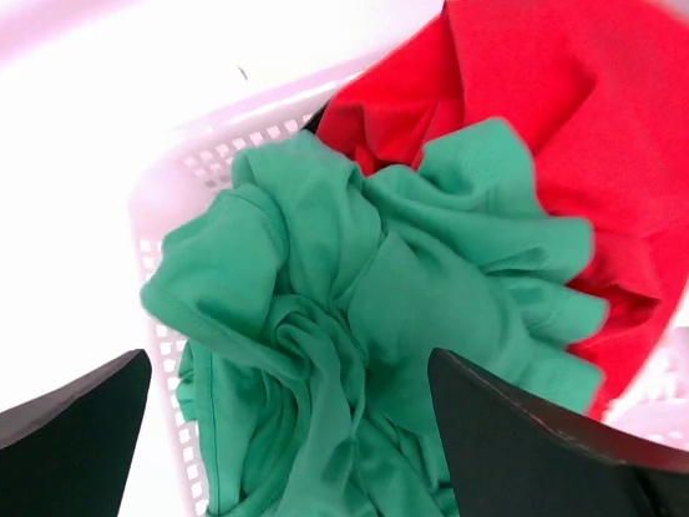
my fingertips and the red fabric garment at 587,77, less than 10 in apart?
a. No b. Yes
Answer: b. Yes
